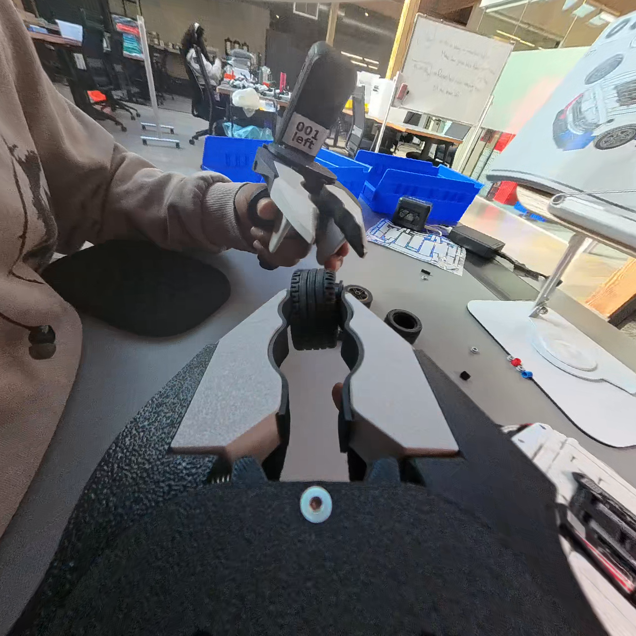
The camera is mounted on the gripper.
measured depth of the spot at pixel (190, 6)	4577 mm
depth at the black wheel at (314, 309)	125 mm
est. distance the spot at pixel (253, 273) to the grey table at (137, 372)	191 mm
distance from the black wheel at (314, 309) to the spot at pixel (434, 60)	3324 mm
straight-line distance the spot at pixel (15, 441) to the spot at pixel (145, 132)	4936 mm
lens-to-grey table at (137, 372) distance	228 mm
